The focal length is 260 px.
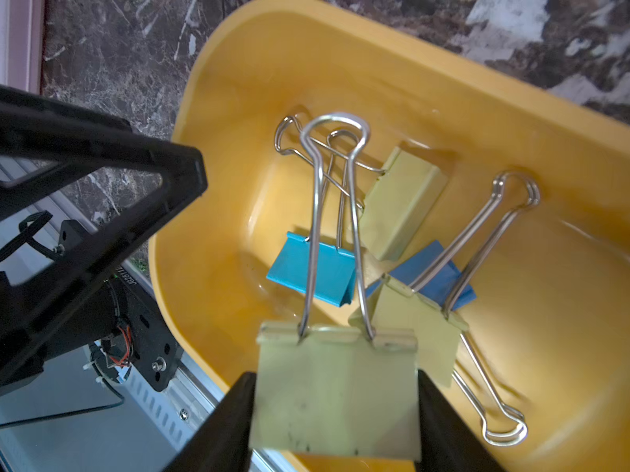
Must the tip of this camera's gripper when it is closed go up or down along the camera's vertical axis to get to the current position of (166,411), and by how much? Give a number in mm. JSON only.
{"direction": "down", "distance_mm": 113}

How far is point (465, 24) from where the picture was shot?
0.127 metres

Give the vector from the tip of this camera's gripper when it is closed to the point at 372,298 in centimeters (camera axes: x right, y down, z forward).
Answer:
(2.1, -2.4, 2.6)

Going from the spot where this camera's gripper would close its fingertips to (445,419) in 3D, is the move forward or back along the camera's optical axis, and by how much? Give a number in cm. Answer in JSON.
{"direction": "back", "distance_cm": 2.7}

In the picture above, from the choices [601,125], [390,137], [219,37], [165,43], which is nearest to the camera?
[601,125]

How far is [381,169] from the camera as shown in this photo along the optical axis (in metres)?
0.145

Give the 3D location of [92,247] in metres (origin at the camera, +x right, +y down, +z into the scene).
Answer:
(-0.066, 0.003, 0.082)

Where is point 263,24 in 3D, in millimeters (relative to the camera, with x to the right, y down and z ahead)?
(-20, -79, 107)

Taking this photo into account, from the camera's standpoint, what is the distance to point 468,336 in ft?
0.463

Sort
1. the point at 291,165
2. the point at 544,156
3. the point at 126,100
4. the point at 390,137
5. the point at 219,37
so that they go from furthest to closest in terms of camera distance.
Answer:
the point at 126,100, the point at 291,165, the point at 390,137, the point at 219,37, the point at 544,156

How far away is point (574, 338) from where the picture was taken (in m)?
0.119

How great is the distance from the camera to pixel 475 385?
0.141 meters

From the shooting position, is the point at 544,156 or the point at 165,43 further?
the point at 165,43

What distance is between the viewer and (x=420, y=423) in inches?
3.11

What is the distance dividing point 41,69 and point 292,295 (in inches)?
14.29

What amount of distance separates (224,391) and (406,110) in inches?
6.31

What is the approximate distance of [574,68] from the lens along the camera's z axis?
0.111 metres

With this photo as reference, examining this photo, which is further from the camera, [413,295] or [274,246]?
[274,246]

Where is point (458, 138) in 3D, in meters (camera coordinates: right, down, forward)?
(0.068, -0.043, 0.121)

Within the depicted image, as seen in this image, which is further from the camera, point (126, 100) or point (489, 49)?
point (126, 100)

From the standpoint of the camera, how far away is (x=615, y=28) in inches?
4.10

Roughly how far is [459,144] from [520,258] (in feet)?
0.200

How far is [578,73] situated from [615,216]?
0.061 meters

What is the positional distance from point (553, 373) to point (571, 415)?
0.064 feet

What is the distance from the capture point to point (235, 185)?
171 millimetres

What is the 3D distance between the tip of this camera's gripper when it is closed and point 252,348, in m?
0.078

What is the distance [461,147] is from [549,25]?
0.195 ft
